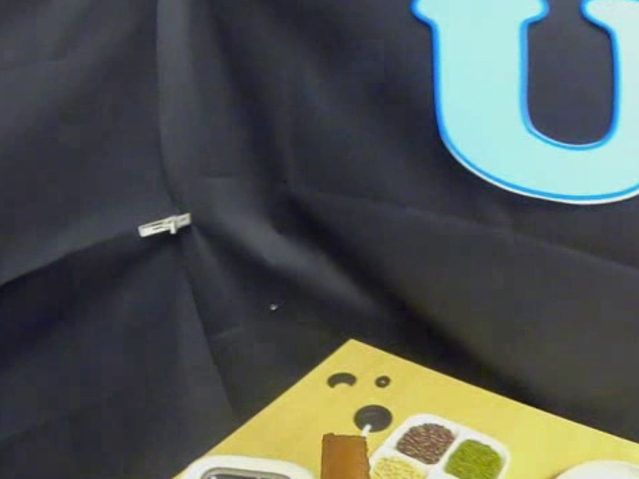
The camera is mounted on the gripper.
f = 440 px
Q1. I'd like the distance from the camera to the point at (223, 216).
A1. Looks like 84.7 centimeters.

Q2. Range to the point at (608, 457)?
A2. The depth is 42.6 centimeters.

Q3. Is it the case that the point at (228, 380) lies farther from the camera than the point at (118, 102)? True or false?
A3. true

